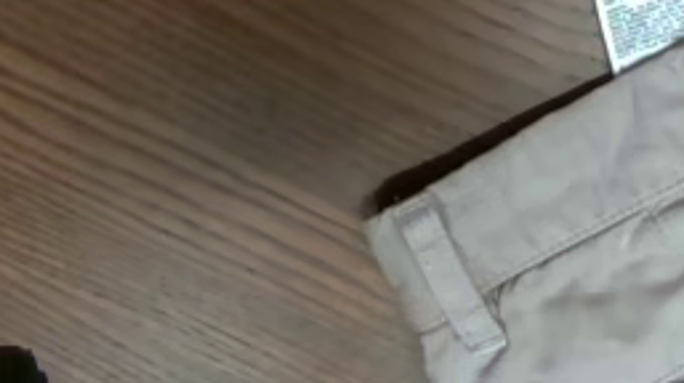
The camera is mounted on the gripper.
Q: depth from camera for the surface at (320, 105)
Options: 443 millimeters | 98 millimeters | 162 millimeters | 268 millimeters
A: 268 millimeters
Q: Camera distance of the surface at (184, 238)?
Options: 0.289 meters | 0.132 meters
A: 0.289 meters
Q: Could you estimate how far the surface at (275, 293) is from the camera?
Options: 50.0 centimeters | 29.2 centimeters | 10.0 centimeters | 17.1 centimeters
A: 29.2 centimeters
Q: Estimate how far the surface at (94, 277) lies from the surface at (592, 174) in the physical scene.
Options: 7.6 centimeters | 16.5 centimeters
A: 16.5 centimeters
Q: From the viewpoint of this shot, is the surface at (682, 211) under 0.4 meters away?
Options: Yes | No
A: Yes
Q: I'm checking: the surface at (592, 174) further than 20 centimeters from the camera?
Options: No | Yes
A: Yes
